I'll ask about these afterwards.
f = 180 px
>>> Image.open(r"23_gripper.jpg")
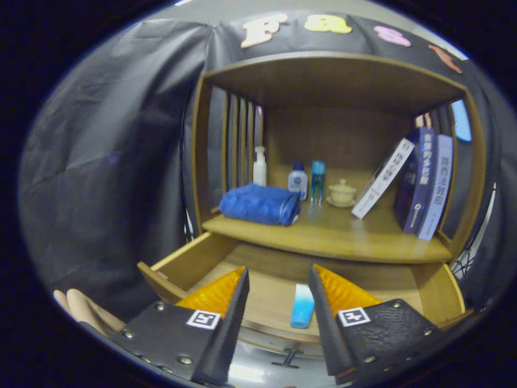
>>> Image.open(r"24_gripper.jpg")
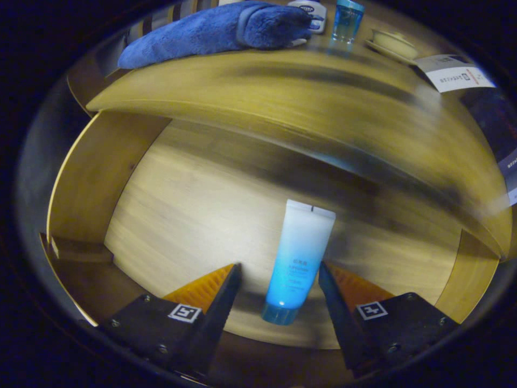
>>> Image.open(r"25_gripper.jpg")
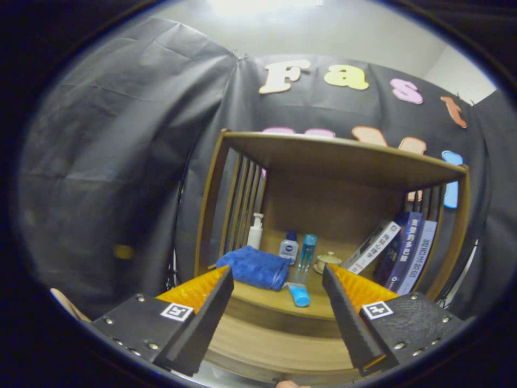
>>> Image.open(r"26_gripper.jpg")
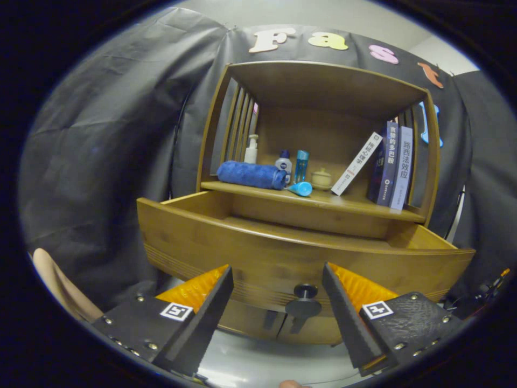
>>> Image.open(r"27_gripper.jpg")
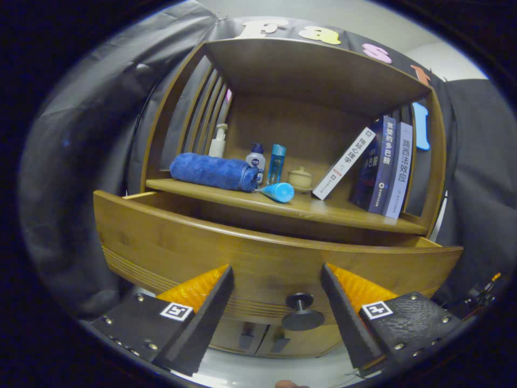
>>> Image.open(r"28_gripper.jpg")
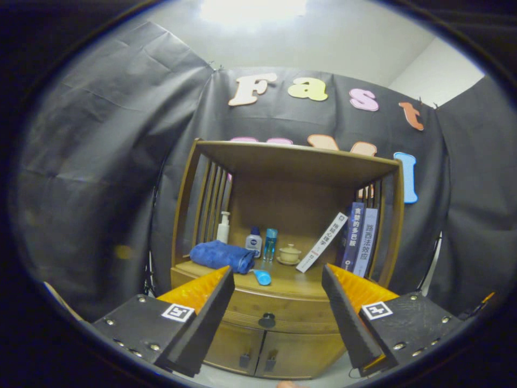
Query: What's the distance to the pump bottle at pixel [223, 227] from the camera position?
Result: 648 mm
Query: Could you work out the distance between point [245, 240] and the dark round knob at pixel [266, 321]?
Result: 449 mm
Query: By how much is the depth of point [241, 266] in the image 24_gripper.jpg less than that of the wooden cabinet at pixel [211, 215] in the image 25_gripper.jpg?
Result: 229 mm
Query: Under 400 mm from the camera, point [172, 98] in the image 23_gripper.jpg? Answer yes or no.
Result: No
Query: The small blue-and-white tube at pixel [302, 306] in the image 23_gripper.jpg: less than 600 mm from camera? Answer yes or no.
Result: Yes
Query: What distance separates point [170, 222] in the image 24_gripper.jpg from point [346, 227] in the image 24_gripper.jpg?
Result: 178 mm
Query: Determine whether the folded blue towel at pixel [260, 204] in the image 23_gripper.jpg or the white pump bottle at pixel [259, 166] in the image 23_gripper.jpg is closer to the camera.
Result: The folded blue towel
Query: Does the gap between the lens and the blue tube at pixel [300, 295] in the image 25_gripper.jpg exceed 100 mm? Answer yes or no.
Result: Yes
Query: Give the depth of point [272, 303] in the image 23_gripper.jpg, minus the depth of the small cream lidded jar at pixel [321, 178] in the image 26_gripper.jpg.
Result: -277 mm
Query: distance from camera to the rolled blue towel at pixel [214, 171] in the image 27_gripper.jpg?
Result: 308 mm
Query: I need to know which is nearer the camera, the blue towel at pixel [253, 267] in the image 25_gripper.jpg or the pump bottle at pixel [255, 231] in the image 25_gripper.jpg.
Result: The blue towel
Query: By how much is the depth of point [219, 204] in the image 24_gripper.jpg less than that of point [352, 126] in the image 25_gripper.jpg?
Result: 454 mm
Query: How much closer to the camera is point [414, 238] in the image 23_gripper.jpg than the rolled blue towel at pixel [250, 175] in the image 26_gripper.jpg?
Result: 175 mm
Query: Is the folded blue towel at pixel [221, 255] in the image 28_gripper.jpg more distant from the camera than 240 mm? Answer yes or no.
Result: Yes
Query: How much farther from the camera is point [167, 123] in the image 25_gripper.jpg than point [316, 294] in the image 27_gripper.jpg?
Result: 487 mm
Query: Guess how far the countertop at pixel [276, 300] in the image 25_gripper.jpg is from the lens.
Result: 313 mm
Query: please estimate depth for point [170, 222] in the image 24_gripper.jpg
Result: 172 mm
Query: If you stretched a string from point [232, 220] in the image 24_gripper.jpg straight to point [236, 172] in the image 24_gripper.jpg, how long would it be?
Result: 56 mm
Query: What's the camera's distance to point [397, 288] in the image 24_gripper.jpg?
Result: 116 mm
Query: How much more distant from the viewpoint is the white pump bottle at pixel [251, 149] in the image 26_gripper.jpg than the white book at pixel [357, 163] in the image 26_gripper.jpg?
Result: 172 mm
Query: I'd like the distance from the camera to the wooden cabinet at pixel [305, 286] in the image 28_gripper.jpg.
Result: 387 mm
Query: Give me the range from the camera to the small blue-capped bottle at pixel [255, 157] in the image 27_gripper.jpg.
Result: 514 mm
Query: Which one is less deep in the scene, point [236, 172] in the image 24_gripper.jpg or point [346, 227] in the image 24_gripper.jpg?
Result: Point [346, 227] in the image 24_gripper.jpg
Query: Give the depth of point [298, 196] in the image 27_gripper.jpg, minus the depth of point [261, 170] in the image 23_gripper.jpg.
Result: -128 mm
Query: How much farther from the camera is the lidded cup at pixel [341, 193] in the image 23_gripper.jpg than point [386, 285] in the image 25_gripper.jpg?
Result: 160 mm
